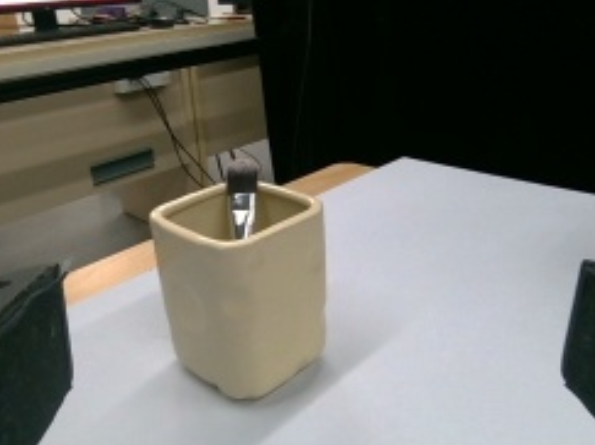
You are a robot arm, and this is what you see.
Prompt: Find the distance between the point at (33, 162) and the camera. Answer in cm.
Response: about 138.8 cm

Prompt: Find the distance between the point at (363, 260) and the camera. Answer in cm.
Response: about 46.8 cm

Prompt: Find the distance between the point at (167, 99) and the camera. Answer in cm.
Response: about 161.6 cm

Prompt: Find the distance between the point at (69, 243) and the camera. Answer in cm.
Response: about 197.5 cm

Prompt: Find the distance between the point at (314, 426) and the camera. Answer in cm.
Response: about 29.0 cm

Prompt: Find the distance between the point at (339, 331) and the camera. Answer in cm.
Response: about 37.3 cm

